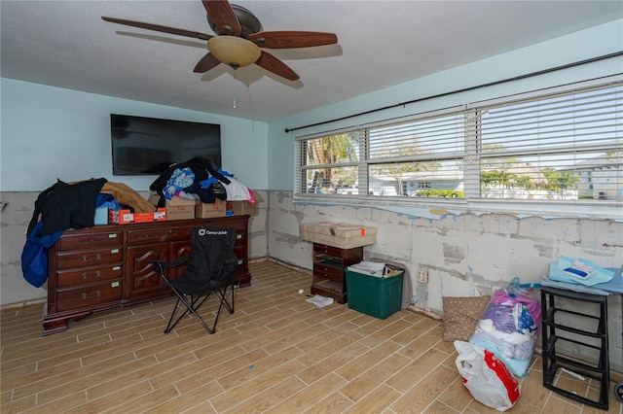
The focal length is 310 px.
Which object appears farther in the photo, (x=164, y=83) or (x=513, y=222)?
(x=164, y=83)

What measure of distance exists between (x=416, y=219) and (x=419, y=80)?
148cm

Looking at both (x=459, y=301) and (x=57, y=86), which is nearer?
(x=459, y=301)

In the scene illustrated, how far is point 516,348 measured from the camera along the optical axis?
2268 mm

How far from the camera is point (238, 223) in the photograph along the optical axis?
411 centimetres

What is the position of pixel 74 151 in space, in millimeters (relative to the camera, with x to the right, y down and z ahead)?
(-2880, -680, 3717)

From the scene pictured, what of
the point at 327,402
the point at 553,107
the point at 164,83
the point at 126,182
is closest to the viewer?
the point at 327,402

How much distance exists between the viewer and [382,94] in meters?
3.61

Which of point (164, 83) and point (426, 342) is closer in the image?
point (426, 342)

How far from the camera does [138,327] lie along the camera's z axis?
115 inches

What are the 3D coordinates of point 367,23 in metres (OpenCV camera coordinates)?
(0.40, -1.32, 2.20)

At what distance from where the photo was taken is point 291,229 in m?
5.01

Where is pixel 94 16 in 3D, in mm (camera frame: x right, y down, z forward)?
(-1502, -1326, 2121)

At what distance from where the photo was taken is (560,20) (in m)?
2.15

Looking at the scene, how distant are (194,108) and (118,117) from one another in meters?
1.03

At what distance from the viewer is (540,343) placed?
8.18 feet

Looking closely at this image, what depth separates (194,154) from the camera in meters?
4.45

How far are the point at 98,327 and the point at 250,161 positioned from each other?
3.21m

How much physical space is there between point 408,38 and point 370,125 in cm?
137

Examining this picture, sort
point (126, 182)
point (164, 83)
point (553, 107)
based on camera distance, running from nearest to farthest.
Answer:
point (553, 107) → point (164, 83) → point (126, 182)

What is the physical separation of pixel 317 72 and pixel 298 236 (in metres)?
2.57

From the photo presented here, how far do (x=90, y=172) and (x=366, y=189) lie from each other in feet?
11.4

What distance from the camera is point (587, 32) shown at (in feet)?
7.39
